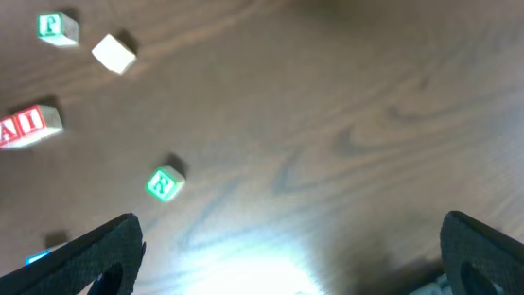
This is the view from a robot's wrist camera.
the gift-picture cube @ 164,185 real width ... 3.4 centimeters.
